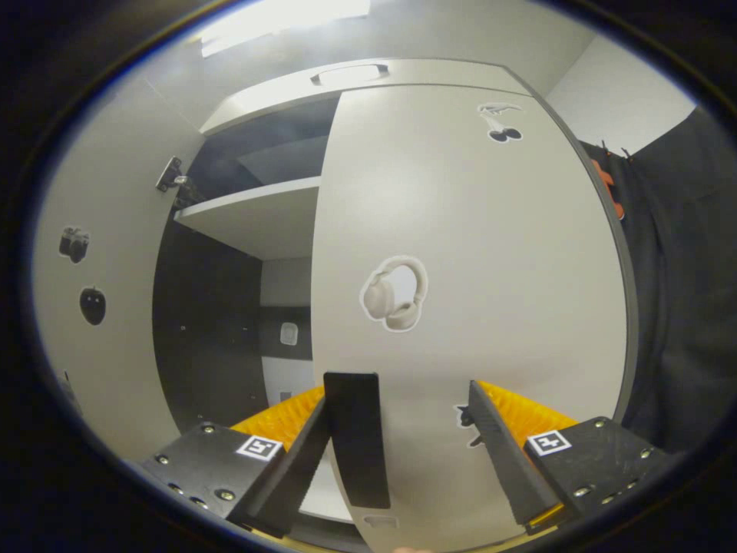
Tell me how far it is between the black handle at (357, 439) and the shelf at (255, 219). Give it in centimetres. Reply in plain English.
Taking depth into account, the black handle at (357, 439) and the shelf at (255, 219) are 30.4 centimetres apart.
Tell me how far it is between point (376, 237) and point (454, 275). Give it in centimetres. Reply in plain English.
Taking depth into account, point (376, 237) and point (454, 275) are 6.1 centimetres apart.
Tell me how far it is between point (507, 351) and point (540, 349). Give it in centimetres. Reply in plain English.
Taking depth into account, point (507, 351) and point (540, 349) are 2.7 centimetres apart.
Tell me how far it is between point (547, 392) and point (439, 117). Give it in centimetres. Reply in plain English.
Taking depth into account, point (547, 392) and point (439, 117) are 28.8 centimetres apart.
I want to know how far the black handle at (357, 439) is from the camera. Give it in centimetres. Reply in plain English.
In this image, the depth of the black handle at (357, 439) is roughly 11.7 centimetres.
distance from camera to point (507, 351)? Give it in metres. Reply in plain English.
From the lens, point (507, 351) is about 0.138 metres away.
